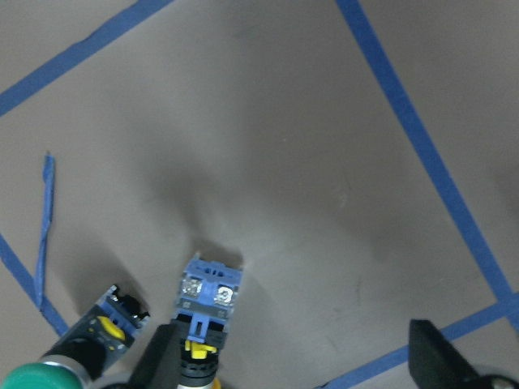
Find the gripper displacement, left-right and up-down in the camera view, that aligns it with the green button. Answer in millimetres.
105 mm to the left, then 15 mm down
